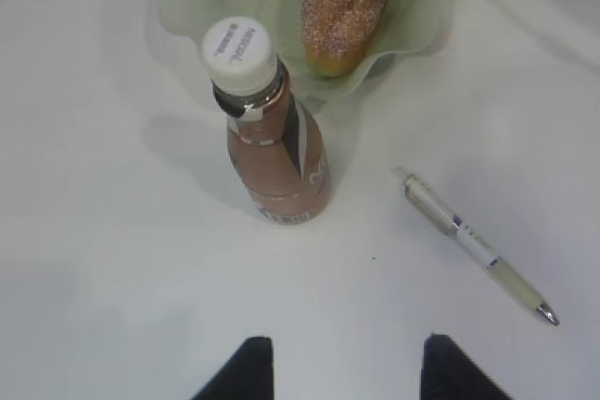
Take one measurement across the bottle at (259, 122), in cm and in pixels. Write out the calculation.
True size: about 4.5 cm
Endpoints: (226, 139), (299, 103)
Size in the image = sqrt((299 - 226)^2 + (139 - 103)^2) = 81 px
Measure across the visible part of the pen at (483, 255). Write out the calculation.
True size: about 14.9 cm
Endpoints: (396, 172), (557, 326)
Size in the image = sqrt((557 - 396)^2 + (326 - 172)^2) = 223 px
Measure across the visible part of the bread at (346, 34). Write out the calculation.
True size: about 5.1 cm
Endpoints: (302, 34), (373, 34)
Size in the image = 373 - 302 = 71 px
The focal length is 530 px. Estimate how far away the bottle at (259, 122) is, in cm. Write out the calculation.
Depth = focal length * true size / size in the image = 530 * 4.5 / 81 = 29.4 cm
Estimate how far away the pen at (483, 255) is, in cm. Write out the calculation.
Depth = focal length * true size / size in the image = 530 * 14.9 / 223 = 35.4 cm
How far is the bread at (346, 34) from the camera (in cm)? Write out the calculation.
Depth = focal length * true size / size in the image = 530 * 5.1 / 71 = 38.1 cm
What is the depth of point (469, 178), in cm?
38.2
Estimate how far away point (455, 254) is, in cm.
36.6
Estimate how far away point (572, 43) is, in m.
0.410
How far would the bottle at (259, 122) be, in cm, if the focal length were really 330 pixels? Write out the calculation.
Depth = focal length * true size / size in the image = 330 * 4.5 / 81 = 18.3 cm
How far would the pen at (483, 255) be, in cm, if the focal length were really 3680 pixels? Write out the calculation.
Depth = focal length * true size / size in the image = 3680 * 14.9 / 223 = 245.9 cm
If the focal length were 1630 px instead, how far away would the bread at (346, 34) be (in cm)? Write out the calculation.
Depth = focal length * true size / size in the image = 1630 * 5.1 / 71 = 117.1 cm
